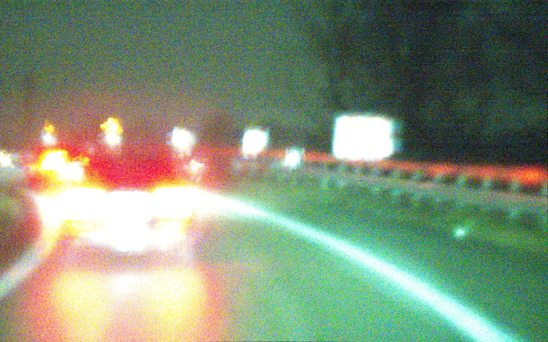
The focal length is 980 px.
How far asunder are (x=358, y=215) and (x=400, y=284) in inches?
668

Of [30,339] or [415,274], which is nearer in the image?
[30,339]

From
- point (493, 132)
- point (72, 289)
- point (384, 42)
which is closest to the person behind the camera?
point (72, 289)

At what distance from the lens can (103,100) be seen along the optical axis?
4892 cm

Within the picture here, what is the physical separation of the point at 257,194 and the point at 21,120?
1233 inches

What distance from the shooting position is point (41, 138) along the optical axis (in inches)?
2187

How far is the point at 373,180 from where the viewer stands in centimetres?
2807

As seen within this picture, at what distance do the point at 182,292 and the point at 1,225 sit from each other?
9744mm

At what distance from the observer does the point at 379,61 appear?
2800 cm

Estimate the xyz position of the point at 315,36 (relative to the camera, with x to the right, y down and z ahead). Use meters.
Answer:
(1.22, -3.73, 27.89)

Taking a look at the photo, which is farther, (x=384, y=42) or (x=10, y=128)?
(x=10, y=128)

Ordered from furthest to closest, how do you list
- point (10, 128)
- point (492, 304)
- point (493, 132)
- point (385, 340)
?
point (10, 128)
point (493, 132)
point (492, 304)
point (385, 340)

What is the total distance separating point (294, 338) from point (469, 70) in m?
21.1

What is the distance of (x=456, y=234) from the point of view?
686 inches

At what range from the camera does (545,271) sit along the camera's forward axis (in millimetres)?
12188

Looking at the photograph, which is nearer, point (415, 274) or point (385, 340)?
point (385, 340)

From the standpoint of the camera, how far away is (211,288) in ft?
36.1

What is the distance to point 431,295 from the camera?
33.4 feet

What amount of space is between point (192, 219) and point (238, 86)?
23.1 m

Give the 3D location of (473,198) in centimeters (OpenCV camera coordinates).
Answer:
(385, 59, 1873)

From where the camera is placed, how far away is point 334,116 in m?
28.1

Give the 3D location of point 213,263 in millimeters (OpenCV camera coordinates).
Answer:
(-783, 1266, 12918)

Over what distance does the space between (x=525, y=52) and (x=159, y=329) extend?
19124mm
